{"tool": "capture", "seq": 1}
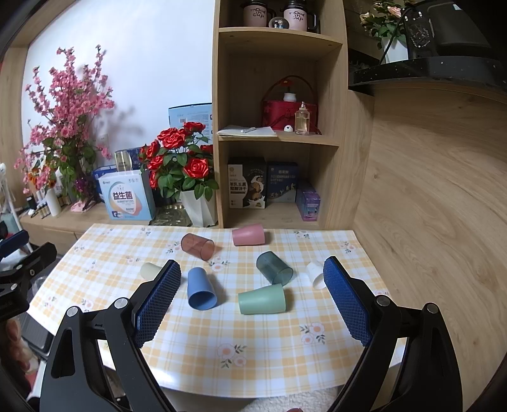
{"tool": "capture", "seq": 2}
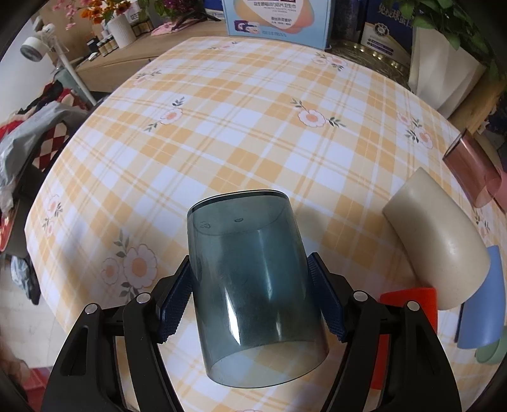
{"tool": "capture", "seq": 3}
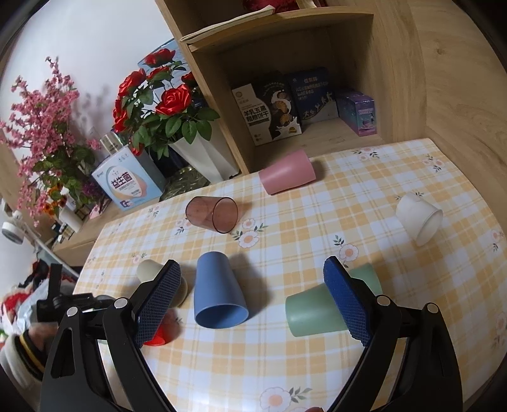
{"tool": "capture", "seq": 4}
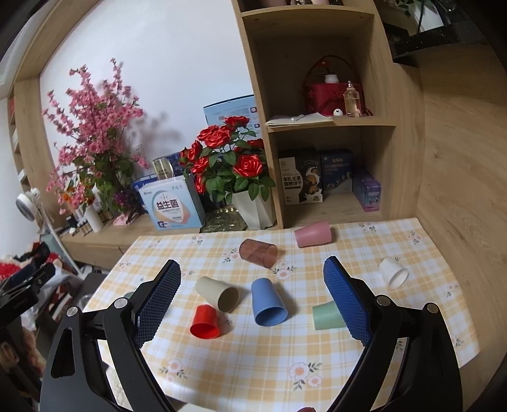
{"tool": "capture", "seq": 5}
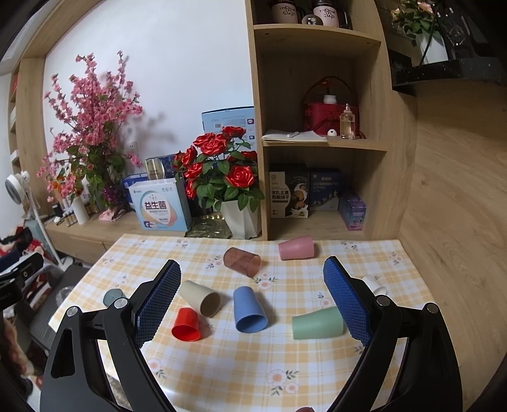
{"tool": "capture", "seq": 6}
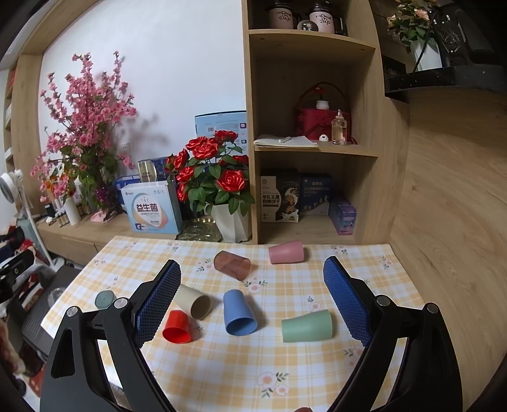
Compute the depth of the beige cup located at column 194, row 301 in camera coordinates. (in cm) 40.2
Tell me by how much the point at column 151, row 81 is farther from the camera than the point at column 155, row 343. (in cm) 45.6
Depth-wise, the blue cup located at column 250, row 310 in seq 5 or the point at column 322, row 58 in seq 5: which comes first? blue cup located at column 250, row 310 in seq 5
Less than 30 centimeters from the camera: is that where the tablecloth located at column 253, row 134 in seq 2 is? yep
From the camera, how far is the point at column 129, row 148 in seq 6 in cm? 99.3
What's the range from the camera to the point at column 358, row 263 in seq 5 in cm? 54.8
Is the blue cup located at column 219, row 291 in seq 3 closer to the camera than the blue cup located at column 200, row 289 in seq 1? yep
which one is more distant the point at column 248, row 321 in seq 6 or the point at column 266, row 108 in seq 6 point at column 266, row 108 in seq 6
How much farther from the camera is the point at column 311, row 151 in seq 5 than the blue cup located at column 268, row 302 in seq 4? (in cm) 50.7
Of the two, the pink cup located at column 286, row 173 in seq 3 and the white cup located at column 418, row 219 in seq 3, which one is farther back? pink cup
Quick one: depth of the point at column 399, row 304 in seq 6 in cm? 39.0
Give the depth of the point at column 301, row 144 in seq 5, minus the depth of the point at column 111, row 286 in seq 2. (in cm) 35.8
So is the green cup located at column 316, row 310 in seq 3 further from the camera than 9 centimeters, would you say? yep
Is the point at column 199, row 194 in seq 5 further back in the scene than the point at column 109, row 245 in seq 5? nope
